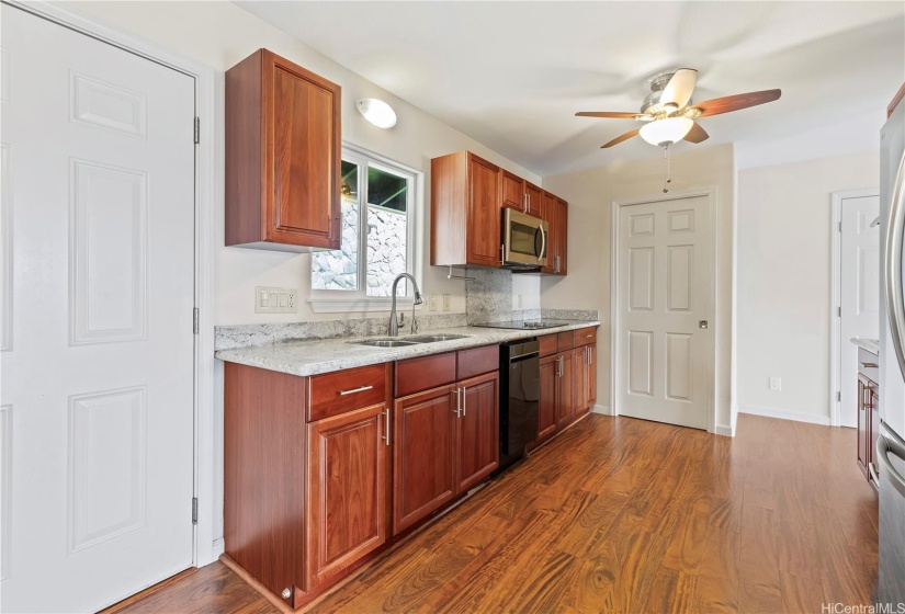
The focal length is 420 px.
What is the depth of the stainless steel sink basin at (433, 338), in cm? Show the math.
Endpoints: (406, 340), (467, 336)
True size ≈ 36.5 cm
Size in the image = √((467 − 406)² + (340 − 336)²) = 61 px
Distance = focal length × true size / size in the image = 420 × 36.5 / 61 = 251.3 cm
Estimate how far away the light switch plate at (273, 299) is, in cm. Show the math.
Endpoints: (255, 299), (297, 299)
True size ≈ 20.5 cm
Size in the image = 297 − 255 = 42 px
Distance = focal length × true size / size in the image = 420 × 20.5 / 42 = 205.0 cm
